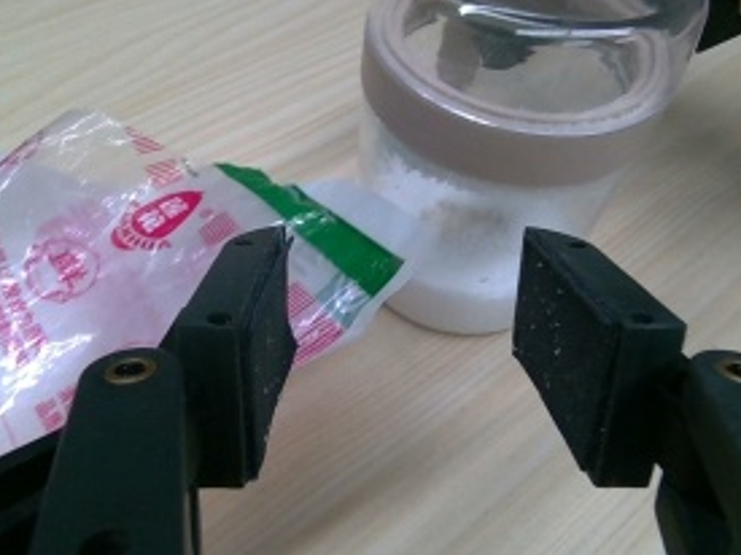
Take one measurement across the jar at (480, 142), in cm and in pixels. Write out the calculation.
Actual span ≈ 7.4 cm
Edges: (362, 142), (642, 142)
Span in pixels = 642 − 362 = 280 px
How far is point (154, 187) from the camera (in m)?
0.186
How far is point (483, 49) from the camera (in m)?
0.118
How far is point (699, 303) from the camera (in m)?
0.215
